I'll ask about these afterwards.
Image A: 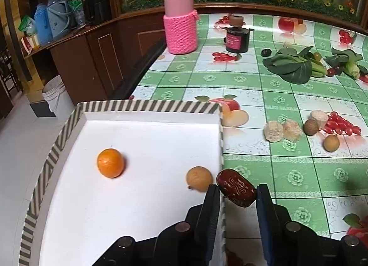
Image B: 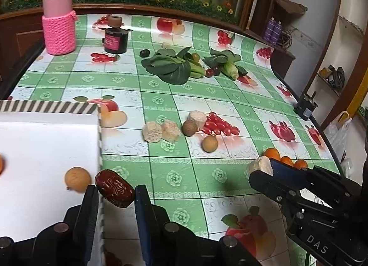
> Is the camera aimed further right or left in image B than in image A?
Right.
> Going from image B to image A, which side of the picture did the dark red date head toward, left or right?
Right.
